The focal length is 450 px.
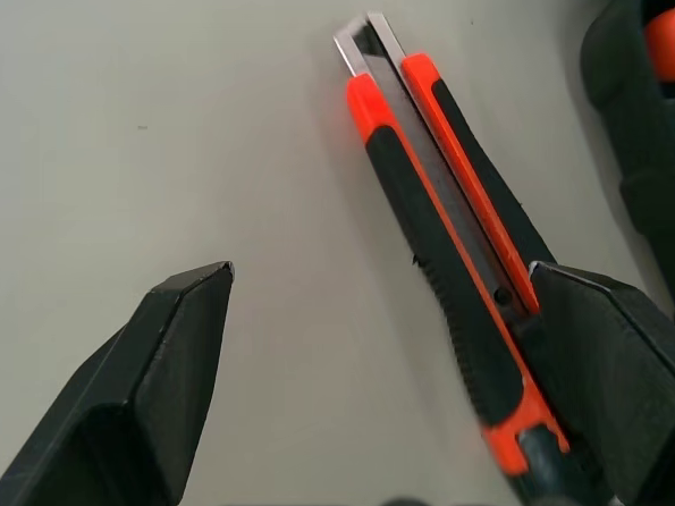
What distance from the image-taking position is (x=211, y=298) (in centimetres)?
8.9

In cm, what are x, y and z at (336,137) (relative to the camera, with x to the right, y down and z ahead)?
(0.0, -3.7, 14.3)

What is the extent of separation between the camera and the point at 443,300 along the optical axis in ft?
0.43

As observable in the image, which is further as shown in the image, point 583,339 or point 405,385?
point 405,385

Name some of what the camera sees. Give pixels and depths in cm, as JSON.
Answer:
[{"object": "orange-and-black utility knife", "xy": [438, 207], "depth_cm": 13.4}]

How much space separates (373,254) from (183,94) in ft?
0.25

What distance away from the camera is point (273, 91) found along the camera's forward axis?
143mm

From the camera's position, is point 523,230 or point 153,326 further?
point 523,230

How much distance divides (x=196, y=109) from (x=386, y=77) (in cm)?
6.1

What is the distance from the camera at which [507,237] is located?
13.3cm

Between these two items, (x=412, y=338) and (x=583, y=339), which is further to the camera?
(x=412, y=338)

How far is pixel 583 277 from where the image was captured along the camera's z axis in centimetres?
8.3

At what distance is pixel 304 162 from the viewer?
0.14 metres

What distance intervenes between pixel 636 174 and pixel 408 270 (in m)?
0.08

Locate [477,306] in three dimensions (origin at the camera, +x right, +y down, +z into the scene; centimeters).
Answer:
(4.0, 1.5, 12.7)

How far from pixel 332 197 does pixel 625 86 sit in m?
0.10

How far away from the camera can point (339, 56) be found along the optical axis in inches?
5.87

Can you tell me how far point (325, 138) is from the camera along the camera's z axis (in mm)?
143
